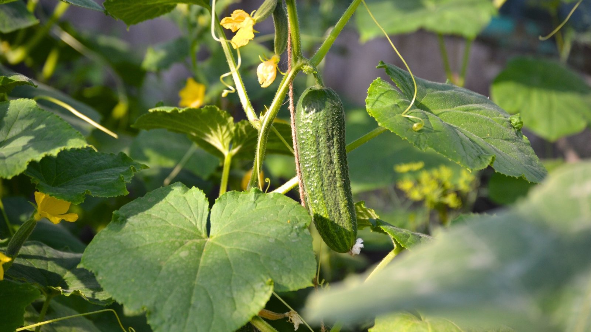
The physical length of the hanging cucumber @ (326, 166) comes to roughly 0.109 m.
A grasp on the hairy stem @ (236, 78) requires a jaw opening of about 0.006 m.
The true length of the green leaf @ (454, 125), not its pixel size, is 0.136 m.
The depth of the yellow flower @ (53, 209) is 0.522 m.
